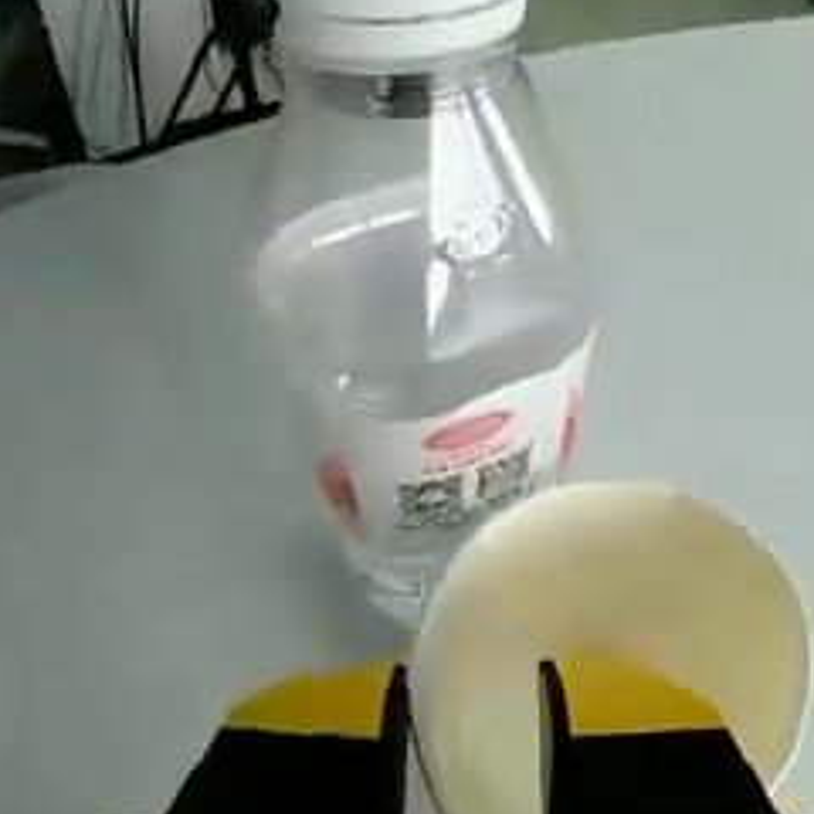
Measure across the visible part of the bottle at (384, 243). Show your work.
Actual span ≈ 4.7 cm
Edges: (254, 264), (566, 215)
Span in the image = √((566 - 254)² + (264 - 215)²) = 316 px
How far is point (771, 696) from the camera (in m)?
0.101
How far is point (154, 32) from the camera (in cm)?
146.0
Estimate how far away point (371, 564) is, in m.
0.152
